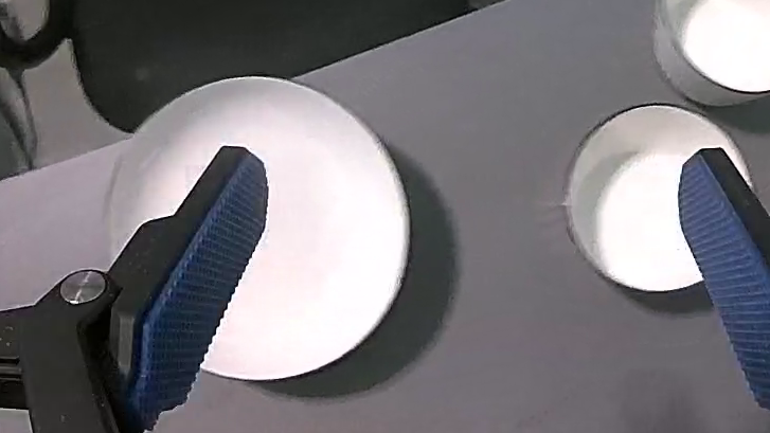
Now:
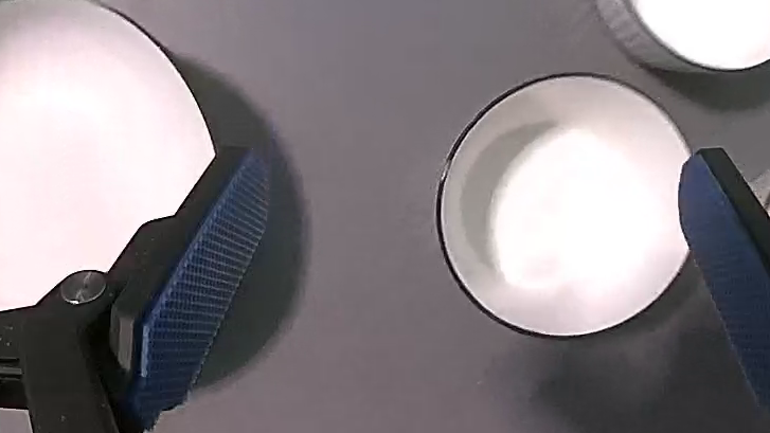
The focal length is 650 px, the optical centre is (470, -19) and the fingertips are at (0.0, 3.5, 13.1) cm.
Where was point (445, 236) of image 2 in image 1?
[581, 247]
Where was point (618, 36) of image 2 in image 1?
[674, 82]
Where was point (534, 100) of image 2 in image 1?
[618, 132]
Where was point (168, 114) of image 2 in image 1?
[365, 182]
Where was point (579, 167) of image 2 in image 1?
[658, 183]
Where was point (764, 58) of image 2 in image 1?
out of view
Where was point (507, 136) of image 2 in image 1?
[602, 163]
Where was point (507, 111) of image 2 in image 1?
[600, 144]
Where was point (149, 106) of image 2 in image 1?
[341, 167]
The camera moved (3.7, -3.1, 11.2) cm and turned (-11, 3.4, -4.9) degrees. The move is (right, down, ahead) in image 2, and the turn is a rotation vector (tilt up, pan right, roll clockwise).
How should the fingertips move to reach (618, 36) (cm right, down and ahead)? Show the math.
In image 1: (674, 82)
Lens distortion: too large to triangulate
Depth ~ 33.3 cm
Right of the camera = (x - centre x) * depth / focal length = (618 - 470) * 33.3 / 650 = 7.6 cm
Down from the camera = (y - centre y) * depth / focal length = (36 - (-19)) * 33.3 / 650 = 2.8 cm
From the fingertips = (right, down, depth) - fingertips = (7.6, 2.8, 33.3) - (0.0, 3.5, 13.1) = (7.6, -0.7, 20.2) cm
Is that point where the fingertips would close? no
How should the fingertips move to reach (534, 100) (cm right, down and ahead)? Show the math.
In image 1: (618, 132)
Lens distortion: too large to triangulate
Depth ~ 28.3 cm
Right of the camera = (x - centre x) * depth / focal length = (534 - 470) * 28.3 / 650 = 2.8 cm
Down from the camera = (y - centre y) * depth / focal length = (100 - (-19)) * 28.3 / 650 = 5.2 cm
From the fingertips = (right, down, depth) - fingertips = (2.8, 5.2, 28.3) - (0.0, 3.5, 13.1) = (2.8, 1.7, 15.2) cm
Is that point where the fingertips would close? no
